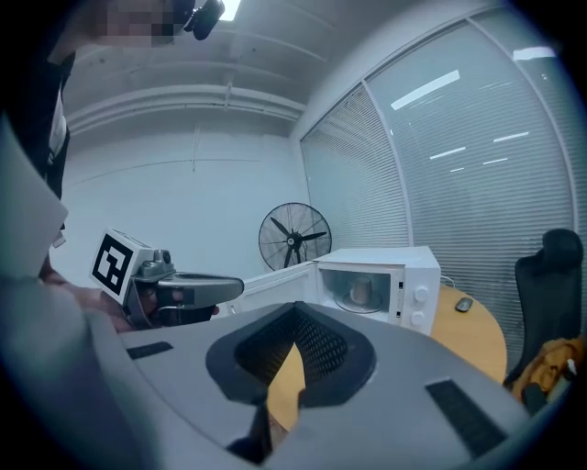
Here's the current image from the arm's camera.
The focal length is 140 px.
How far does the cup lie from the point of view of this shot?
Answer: 0.50 meters
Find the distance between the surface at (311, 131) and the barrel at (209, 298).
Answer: barrel not visible
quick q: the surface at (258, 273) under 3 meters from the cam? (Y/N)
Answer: Y
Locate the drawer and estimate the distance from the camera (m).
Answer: not in frame
